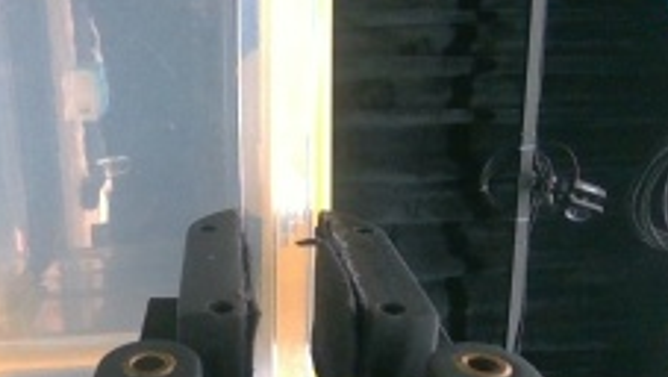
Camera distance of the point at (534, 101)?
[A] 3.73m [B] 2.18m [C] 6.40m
B
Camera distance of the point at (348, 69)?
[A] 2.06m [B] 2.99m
A
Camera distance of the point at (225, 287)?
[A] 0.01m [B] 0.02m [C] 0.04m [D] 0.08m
D
